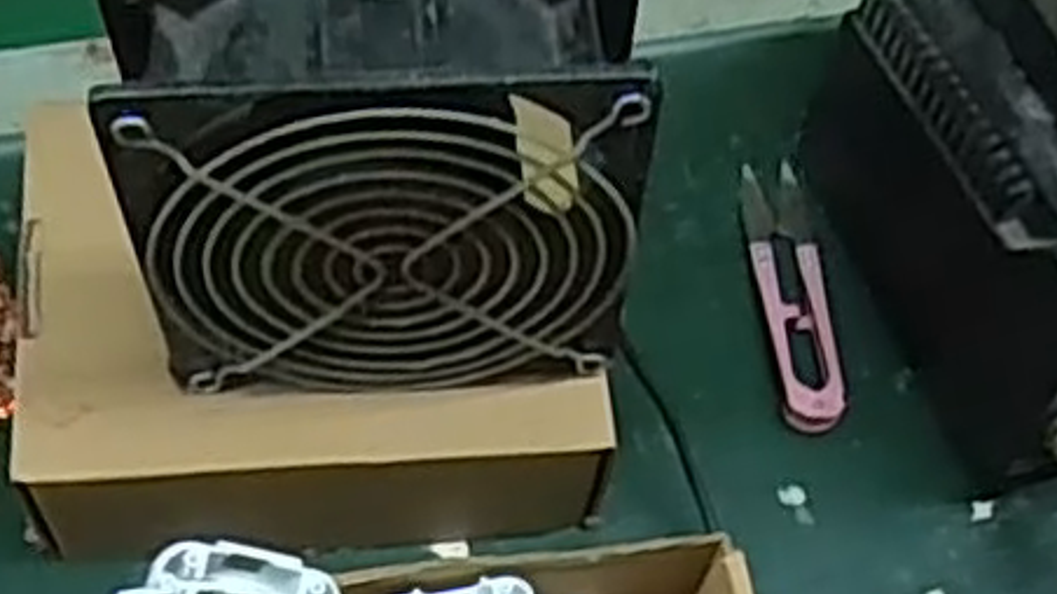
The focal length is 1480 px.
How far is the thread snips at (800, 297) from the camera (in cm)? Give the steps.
Edge pixels: (766, 177), (819, 435)
Physical size ≈ 8.7 cm
Size in pixels = √((819 − 766)² + (435 − 177)²) = 263 px
Distance from the camera = focal length × physical size / size in pixels = 1480 × 8.7 / 263 = 49.0 cm
